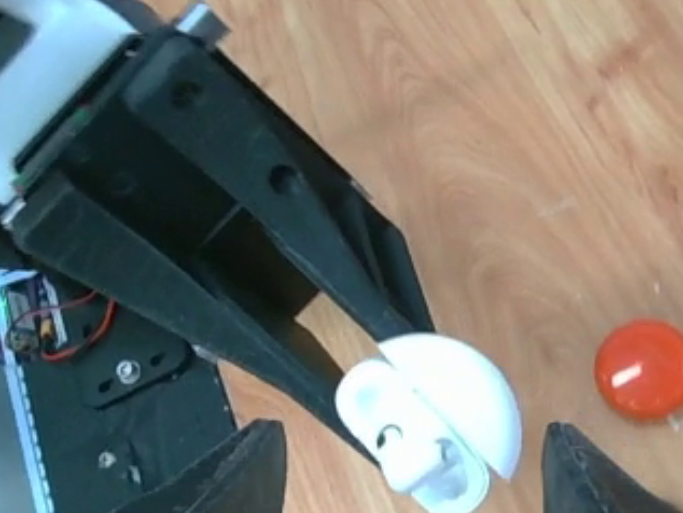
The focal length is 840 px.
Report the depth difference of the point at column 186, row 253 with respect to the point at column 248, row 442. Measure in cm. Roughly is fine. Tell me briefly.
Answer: 12 cm more distance.
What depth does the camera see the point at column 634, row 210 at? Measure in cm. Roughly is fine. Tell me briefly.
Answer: About 43 cm.
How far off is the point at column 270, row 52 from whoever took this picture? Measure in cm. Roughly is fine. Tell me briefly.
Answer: That's 56 cm.
